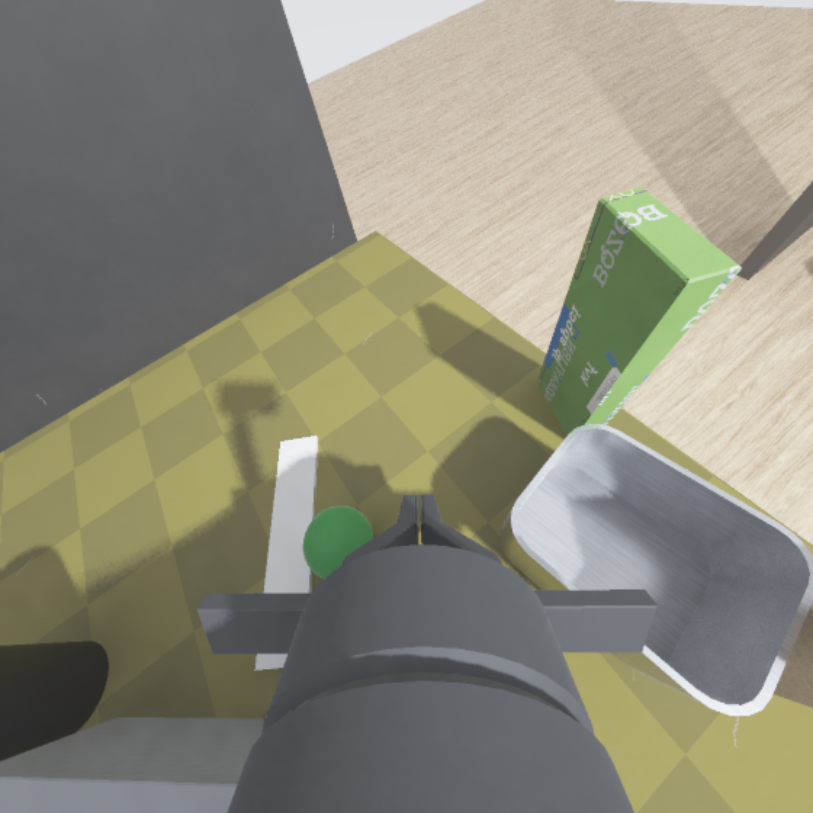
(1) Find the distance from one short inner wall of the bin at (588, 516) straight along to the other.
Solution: 0.089 metres
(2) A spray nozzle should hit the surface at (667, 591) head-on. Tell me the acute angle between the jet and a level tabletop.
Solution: 90 degrees
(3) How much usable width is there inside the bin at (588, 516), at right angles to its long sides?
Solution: 0.068 metres
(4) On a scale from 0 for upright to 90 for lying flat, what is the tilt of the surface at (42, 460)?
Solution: 90 degrees
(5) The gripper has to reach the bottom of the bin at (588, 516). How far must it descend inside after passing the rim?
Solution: 0.054 metres
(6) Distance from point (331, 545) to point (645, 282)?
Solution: 0.177 metres
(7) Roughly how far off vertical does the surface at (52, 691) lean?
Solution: 5 degrees
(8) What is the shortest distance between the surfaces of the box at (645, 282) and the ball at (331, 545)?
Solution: 0.137 metres
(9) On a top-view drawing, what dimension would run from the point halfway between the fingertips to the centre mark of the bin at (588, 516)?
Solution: 0.095 metres
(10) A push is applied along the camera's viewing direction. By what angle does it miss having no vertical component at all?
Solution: 59 degrees
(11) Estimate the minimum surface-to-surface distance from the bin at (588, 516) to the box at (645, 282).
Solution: 0.014 metres
